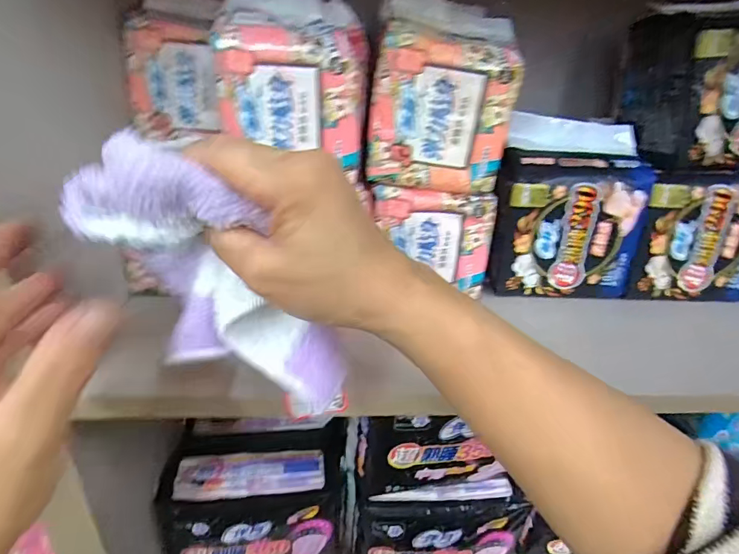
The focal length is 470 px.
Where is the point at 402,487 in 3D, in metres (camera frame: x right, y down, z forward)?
(0.031, 0.195, 0.429)

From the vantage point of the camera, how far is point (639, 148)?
39.4 centimetres

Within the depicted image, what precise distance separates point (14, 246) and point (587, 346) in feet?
1.980

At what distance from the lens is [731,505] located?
187mm

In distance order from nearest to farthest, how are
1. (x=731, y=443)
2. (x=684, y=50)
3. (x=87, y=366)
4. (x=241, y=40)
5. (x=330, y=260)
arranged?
(x=87, y=366) → (x=330, y=260) → (x=241, y=40) → (x=684, y=50) → (x=731, y=443)

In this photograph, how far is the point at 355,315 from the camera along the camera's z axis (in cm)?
20.8

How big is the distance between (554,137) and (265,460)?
1.342 feet

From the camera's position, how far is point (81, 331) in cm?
16.0

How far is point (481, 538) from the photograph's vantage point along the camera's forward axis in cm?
45.1

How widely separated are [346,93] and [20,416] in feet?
0.808

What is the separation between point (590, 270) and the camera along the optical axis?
0.397 metres

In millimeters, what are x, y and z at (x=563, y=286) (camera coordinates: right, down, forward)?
(167, 8, 401)

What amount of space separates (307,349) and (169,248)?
8.2 cm

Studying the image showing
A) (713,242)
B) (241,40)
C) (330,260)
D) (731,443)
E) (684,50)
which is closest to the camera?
(330,260)

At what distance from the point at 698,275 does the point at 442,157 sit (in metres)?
0.255

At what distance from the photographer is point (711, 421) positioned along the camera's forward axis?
560mm

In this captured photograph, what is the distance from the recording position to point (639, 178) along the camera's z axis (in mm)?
366

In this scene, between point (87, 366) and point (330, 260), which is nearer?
point (87, 366)

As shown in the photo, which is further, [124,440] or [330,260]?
[124,440]

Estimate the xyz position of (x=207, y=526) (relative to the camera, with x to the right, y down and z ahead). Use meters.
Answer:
(-0.150, 0.231, 0.430)

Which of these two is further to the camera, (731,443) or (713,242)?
(731,443)

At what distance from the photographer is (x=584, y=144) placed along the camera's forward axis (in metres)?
0.399

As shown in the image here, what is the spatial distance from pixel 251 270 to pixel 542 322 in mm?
537
